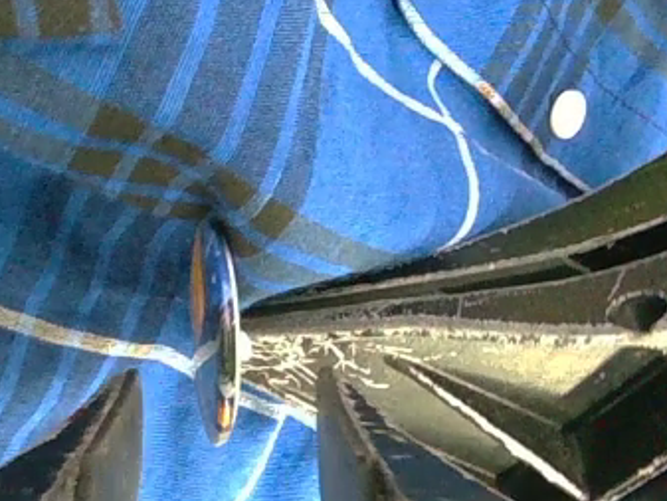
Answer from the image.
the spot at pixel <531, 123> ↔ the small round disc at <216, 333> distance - 11 cm.
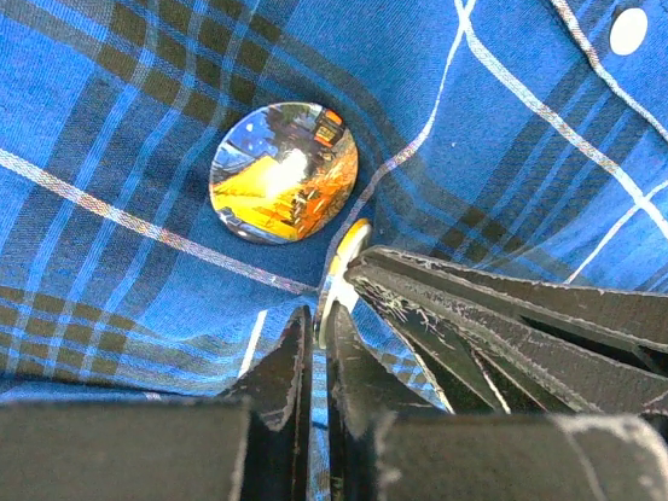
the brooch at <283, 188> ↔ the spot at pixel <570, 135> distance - 10 cm.
